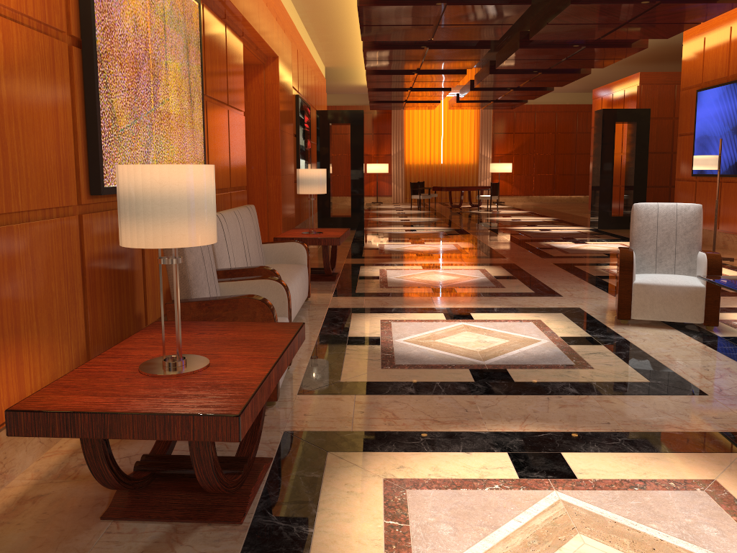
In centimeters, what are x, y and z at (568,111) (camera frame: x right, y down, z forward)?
(769, -533, 2447)

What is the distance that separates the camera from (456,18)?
8597mm

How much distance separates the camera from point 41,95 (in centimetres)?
274

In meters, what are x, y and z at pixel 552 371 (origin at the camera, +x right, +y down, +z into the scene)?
(1.14, 0.75, 3.97)

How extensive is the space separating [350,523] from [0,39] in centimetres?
224

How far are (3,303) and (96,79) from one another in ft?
4.09

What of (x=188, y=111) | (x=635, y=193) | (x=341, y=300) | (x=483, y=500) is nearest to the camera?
(x=483, y=500)

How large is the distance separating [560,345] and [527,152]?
21.2 metres

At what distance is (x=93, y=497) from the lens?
8.06 ft

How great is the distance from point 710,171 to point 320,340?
8.40 meters

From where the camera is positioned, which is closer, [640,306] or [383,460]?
[383,460]

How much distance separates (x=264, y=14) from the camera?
732cm

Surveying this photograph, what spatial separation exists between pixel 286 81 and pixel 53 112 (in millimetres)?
6457

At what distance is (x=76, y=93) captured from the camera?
306 cm

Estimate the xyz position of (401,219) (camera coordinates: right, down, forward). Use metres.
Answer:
(0.87, -0.82, 16.50)

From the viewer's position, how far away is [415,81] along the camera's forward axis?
1459 centimetres

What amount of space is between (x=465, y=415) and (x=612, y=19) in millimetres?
7289

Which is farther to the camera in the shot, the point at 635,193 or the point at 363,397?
the point at 635,193

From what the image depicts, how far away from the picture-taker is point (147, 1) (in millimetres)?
3865

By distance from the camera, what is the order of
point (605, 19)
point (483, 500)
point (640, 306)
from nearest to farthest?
point (483, 500), point (640, 306), point (605, 19)

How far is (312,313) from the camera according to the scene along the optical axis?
5.62m

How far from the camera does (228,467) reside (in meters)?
2.47

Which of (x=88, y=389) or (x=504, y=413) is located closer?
(x=88, y=389)
